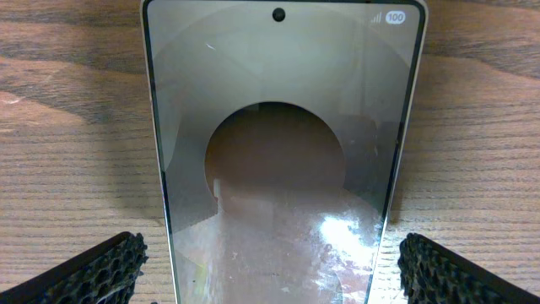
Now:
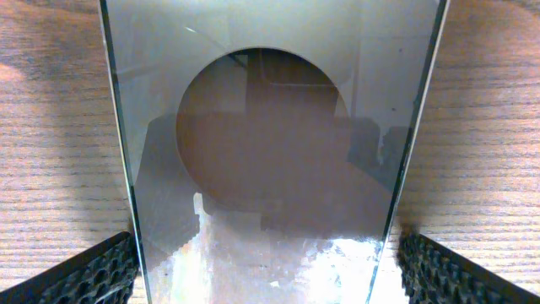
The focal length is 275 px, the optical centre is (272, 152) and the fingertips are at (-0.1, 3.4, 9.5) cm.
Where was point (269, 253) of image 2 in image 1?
[280, 263]
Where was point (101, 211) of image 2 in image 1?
[139, 227]
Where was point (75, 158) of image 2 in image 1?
[120, 184]
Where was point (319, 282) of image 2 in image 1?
[323, 288]
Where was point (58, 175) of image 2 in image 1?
[106, 198]
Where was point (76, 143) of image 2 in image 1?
[122, 172]
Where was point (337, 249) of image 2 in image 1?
[337, 260]
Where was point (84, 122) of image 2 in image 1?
[129, 155]
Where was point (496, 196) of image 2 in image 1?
[475, 213]
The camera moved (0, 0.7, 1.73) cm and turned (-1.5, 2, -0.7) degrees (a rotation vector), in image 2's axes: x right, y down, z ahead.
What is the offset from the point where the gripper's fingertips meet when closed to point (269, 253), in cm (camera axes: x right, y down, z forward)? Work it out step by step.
Same point in image 1: (280, 263)
Lens distortion: small
With the camera's turn undone = (280, 263) rotated by (1.5, -2, 0.7) degrees = (269, 255)
Shift in y = 255 - 253 = 2 px, too small to triangulate
Depth ≈ 9.6 cm
Right of the camera = (x - centre x) × depth / focal length = (269 - 272) × 9.6 / 275 = -0.1 cm
Down from the camera = (y - centre y) × depth / focal length = (253 - 152) × 9.6 / 275 = 3.5 cm
Offset = (right, down, depth) - fingertips = (-0.1, 3.5, 9.6) - (-0.1, 3.4, 9.5) = (0.0, 0.1, 0.1) cm
Between the fingers? yes
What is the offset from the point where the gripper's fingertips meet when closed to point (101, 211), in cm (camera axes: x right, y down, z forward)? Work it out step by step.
Same point in image 1: (139, 227)
Lens distortion: small
With the camera's turn undone = (139, 227) rotated by (1.5, -2, 0.7) degrees = (127, 219)
Shift in x = 127 - 101 = 26 px
Pixels from centre = 127 - 272 = -145 px
Depth = (focal length × move right - pixels from centre × move ahead) / shift = (275 × 0 - (-145) × 1.73) / 26 = (0 - (-250.85)) / 26 = 250.85 / 26 = 9.6 cm
Right of the camera = (x - centre x) × depth / focal length = (101 - 272) × 9.6 / 275 = -6.0 cm
Down from the camera = (y - centre y) × depth / focal length = (211 - 152) × 9.6 / 275 = 2.1 cm
Offset = (right, down, depth) - fingertips = (-6.0, 2.1, 9.6) - (-0.1, 3.4, 9.5) = (-5.9, -1.3, 0.1) cm
Between the fingers? no
